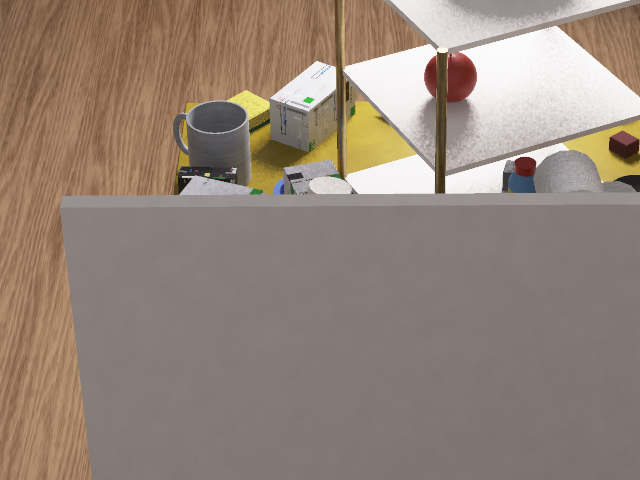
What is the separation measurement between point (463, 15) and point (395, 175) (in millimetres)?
410

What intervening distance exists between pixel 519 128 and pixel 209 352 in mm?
781

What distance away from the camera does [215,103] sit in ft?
9.417

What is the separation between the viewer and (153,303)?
6.450ft

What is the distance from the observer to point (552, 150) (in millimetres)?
2919

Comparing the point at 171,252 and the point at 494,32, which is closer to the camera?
the point at 171,252

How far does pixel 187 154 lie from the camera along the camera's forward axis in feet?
9.527

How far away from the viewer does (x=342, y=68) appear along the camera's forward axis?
108.86 inches

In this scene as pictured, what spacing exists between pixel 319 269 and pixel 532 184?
2.777 feet

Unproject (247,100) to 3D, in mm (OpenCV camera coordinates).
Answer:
(-109, -210, 3013)

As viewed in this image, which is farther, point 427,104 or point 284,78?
point 284,78

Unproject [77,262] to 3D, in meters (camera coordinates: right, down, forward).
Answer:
(-0.235, 0.022, 1.938)

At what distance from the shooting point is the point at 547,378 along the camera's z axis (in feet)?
6.602

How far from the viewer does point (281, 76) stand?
174.91 inches

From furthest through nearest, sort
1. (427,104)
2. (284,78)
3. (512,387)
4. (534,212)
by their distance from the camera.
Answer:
(284,78), (427,104), (512,387), (534,212)

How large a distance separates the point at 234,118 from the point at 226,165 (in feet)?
0.273

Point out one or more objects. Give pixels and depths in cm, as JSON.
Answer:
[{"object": "box", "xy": [308, 108], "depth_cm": 290.7}]

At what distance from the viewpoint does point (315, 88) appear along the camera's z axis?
9.684 feet
